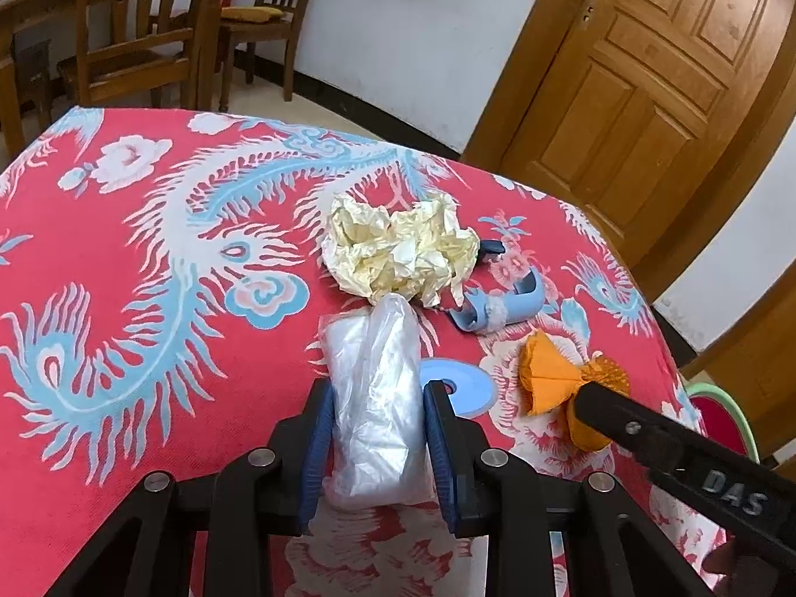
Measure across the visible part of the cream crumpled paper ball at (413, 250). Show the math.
True span ~ 7.0 cm
Endpoints: (322, 252), (479, 250)
Span in the image = sqrt((479 - 322)**2 + (252 - 250)**2) = 157 px
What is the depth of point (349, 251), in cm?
15.7
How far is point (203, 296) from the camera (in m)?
0.145
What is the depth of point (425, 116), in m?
1.346
